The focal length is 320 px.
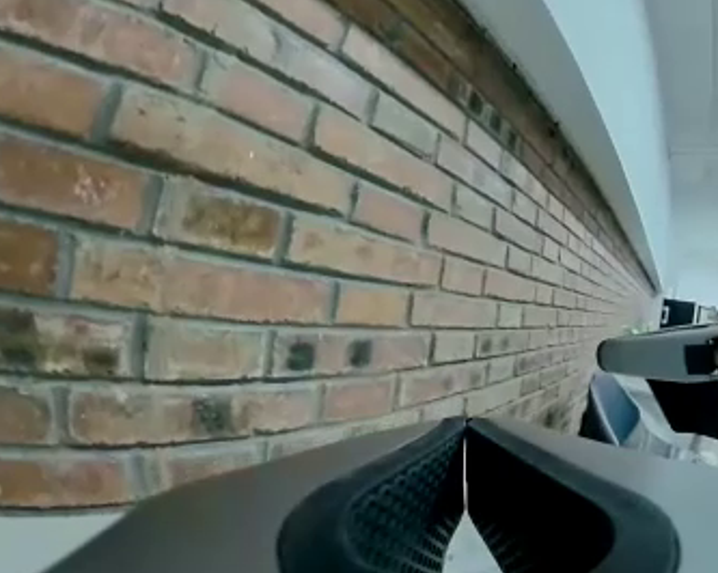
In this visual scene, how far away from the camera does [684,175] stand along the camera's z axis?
2.79m

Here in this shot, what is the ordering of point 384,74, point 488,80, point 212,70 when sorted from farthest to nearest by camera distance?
1. point 488,80
2. point 384,74
3. point 212,70

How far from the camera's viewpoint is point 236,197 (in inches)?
11.74

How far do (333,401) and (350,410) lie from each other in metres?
0.03

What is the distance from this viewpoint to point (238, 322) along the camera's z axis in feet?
1.03

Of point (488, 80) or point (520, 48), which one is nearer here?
point (520, 48)

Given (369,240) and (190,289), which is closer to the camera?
(190,289)

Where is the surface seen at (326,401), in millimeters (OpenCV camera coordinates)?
(-41, 133, 384)

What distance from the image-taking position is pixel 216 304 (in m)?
0.30

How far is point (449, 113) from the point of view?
0.44m

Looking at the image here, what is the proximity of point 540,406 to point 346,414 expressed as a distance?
69.3cm

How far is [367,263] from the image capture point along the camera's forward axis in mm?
396

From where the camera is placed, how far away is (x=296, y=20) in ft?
0.96

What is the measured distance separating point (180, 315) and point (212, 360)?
0.05m

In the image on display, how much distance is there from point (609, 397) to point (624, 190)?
71.6 centimetres

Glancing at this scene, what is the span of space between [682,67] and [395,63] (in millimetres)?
3160

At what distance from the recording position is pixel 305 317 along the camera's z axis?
0.36 m

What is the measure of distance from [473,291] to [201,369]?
0.42 metres

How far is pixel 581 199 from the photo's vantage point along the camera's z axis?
853 mm

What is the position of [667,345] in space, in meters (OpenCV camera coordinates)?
(0.190, 0.043, 0.144)

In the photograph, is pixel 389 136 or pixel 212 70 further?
pixel 389 136

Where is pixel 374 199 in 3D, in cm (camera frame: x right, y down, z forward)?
(1.5, -10.5, 38.8)

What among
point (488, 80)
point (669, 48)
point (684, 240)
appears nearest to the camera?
point (488, 80)
